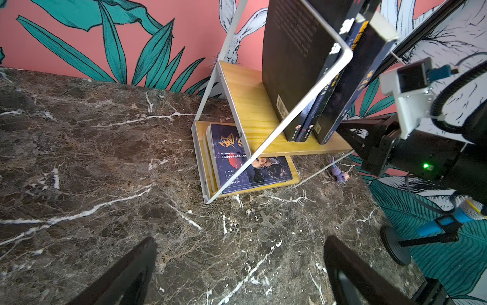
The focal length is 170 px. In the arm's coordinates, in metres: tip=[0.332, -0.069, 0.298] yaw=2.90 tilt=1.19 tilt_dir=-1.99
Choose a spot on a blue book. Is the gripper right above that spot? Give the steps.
Blue book: at (269, 170)
Where the gripper would land: (171, 279)
Offset right in the picture: about 0.175 m
Offset up in the picture: about 0.206 m
Picture right, in the arm's axes = (cos(yaw), sin(yaw)) = (cos(2.90), sin(2.90)) = (-0.971, 0.239)
Picture up, in the arm's axes = (-sin(yaw), cos(yaw)) = (-0.239, -0.971)
Move = offset right * picture right + offset up * picture up = 0.175 * (-0.971, 0.239) + 0.206 * (-0.239, -0.971) = (-0.219, -0.158) m
New position = tip + move = (0.332, -0.069) + (-0.219, -0.158) = (0.113, -0.227) m
Distance to move = sqrt((-0.219)^2 + (-0.158)^2) = 0.270 m
Lined up (within 0.02 m)? 0.270 >= 0.02, so no
